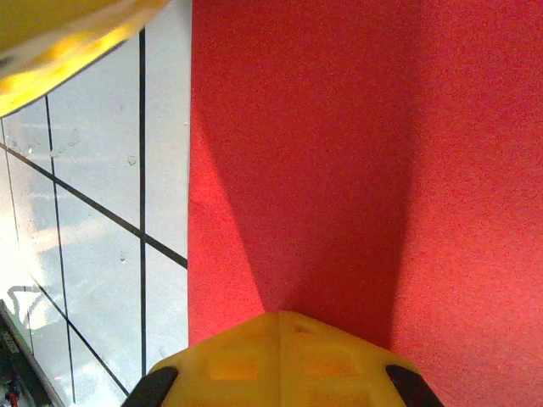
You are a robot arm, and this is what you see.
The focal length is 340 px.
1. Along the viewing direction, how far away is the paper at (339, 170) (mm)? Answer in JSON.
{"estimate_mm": 75}
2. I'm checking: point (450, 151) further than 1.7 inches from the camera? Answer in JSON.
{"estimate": true}
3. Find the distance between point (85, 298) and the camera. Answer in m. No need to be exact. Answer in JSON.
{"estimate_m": 0.20}
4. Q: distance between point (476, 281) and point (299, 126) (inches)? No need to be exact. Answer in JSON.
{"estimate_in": 2}
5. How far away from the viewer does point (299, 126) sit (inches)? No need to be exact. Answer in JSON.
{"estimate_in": 3}
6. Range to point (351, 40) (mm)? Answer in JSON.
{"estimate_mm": 68}
